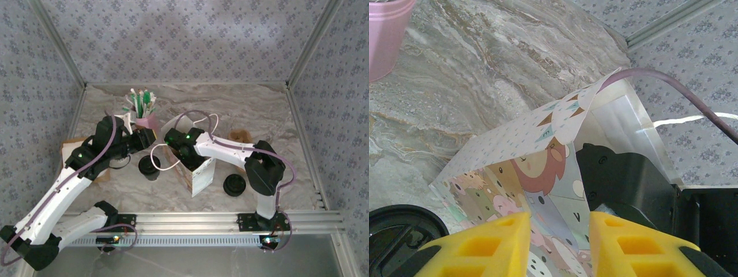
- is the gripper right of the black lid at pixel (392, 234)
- Yep
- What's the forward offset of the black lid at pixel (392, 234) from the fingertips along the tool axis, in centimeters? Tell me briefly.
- Approximately 5.9cm.
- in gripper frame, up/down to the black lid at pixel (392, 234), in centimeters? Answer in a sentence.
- Go 7.6cm down.
